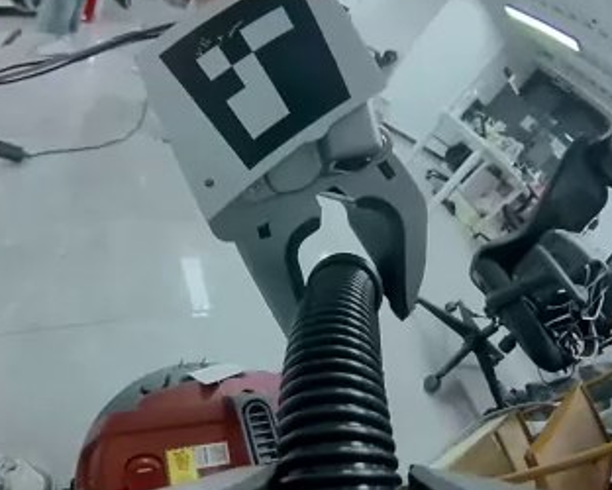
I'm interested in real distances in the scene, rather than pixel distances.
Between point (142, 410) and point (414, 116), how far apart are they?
5.08 meters

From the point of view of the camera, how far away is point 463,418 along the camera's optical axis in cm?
92.9

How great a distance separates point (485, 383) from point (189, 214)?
1.50 meters

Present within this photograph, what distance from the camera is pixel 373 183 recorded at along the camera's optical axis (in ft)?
0.54

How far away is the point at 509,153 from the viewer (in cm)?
264.5

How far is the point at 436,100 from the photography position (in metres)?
4.33

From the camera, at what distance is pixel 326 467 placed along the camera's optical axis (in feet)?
0.26

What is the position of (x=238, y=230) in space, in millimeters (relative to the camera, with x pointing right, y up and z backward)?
(-35, 8, -158)

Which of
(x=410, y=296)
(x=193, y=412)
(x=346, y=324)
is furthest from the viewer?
(x=193, y=412)

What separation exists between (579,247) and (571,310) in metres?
0.23

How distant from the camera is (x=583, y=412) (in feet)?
1.85

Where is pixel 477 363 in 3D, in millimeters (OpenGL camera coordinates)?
(858, -561, -1248)

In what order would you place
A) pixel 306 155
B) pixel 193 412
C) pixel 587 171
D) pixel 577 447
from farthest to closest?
pixel 587 171, pixel 577 447, pixel 193 412, pixel 306 155

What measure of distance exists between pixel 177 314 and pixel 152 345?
11.8 cm

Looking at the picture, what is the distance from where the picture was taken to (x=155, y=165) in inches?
49.03

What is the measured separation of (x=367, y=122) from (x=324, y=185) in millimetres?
42

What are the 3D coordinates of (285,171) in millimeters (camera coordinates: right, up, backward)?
(-10, 35, -145)

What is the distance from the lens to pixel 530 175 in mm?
3207

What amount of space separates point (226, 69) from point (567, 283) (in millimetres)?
969

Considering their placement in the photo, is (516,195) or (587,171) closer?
(587,171)

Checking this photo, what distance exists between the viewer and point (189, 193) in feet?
3.94

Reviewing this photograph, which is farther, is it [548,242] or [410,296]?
[548,242]
